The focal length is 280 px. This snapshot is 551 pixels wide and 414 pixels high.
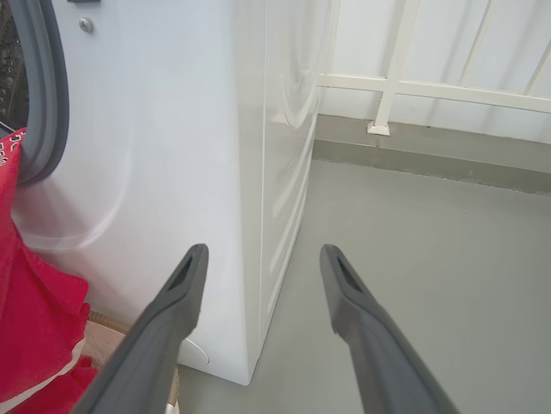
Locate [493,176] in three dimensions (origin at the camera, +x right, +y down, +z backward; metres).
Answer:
(0.673, -0.095, -0.899)

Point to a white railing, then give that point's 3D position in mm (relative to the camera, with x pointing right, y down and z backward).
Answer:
(461, 91), at (539, -334, -837)

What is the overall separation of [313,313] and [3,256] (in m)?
0.44

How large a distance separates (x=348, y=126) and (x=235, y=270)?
908 millimetres

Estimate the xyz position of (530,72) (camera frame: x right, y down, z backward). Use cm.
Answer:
(73.2, -38.7, -81.9)

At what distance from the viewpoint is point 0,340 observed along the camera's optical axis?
0.725 ft

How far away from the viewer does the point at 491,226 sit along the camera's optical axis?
0.74 metres

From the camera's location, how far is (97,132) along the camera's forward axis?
7.53 inches

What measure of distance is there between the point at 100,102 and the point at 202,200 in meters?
0.10

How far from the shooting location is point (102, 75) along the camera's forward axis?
0.16m

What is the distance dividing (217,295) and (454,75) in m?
0.98

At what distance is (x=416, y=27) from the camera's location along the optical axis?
0.81 meters

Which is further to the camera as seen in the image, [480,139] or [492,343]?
[480,139]

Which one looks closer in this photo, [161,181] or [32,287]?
[161,181]

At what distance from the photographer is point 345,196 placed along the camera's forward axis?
806 millimetres

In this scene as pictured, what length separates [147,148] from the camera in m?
0.17

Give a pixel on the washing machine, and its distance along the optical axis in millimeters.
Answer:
(163, 115), 150 millimeters

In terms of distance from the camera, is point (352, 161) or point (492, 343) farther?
point (352, 161)

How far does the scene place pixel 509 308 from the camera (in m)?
0.54
